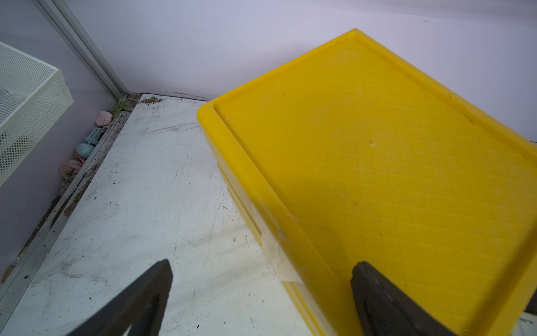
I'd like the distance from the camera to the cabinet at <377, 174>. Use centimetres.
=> 12.5 centimetres.
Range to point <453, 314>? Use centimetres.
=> 9.2 centimetres.
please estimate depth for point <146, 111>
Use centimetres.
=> 44.5 centimetres.
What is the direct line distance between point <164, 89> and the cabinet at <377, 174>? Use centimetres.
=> 50.9 centimetres.
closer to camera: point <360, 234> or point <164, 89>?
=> Point <360, 234>.
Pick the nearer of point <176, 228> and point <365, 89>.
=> Point <365, 89>.
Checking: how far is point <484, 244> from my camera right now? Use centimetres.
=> 10.6 centimetres.
